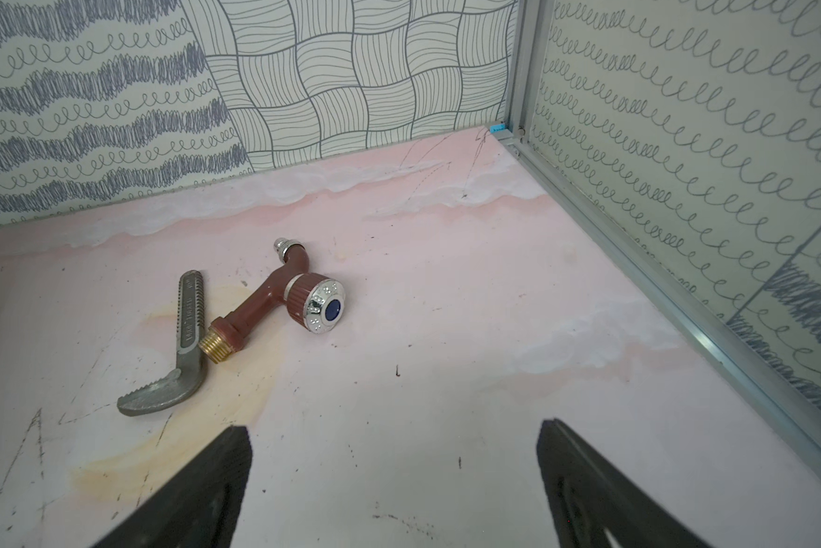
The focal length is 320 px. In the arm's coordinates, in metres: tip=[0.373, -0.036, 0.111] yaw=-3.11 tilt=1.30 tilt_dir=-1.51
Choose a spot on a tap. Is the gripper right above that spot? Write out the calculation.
Tap: pixel (286, 297)
Spot straight below the gripper: (411, 518)
Gap right in the picture ≈ -0.085 m
Gap up in the picture ≈ 0.117 m
Picture right, in the arm's axes = (cos(yaw), sin(yaw)) = (cos(-3.11), sin(-3.11)) = (-1.000, -0.032)
Picture up, in the arm's axes = (-sin(yaw), cos(yaw)) = (0.032, -1.000)
Move = gap right * picture right + gap up * picture up = -0.085 * (-1.000, -0.032) + 0.117 * (0.032, -1.000) = (0.089, -0.114) m
Goal = tip + move = (0.373, -0.036) + (0.089, -0.114) = (0.462, -0.150) m
Length of the move = sqrt(0.089^2 + (-0.114)^2) = 0.145 m
Lined up (within 0.02 m)? 0.145 >= 0.02, so no
